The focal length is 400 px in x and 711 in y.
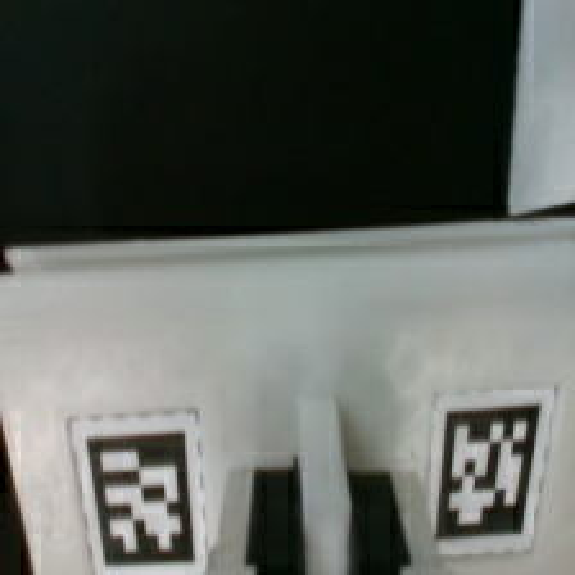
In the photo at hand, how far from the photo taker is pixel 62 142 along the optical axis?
0.103 meters

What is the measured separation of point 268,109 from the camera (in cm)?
10.3
